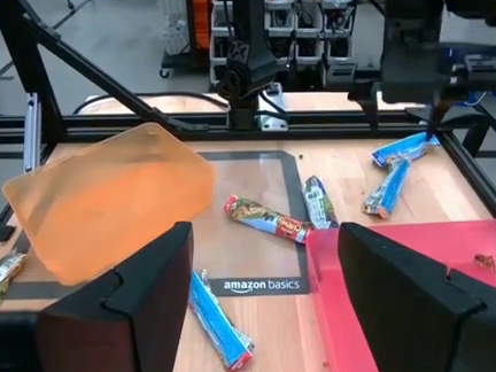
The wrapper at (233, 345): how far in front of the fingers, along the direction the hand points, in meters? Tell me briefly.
I'd say 0.199 meters.
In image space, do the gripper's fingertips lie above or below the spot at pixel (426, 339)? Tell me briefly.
In the image, the gripper's fingertips are above the spot at pixel (426, 339).
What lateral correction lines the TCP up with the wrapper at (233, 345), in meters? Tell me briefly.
It comes to 0.008 meters left.
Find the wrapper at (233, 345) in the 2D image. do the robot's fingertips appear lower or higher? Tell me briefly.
In the 2D image, the robot's fingertips appear higher than the wrapper at (233, 345).
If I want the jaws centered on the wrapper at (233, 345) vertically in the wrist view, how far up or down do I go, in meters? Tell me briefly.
Go 0.244 meters down.
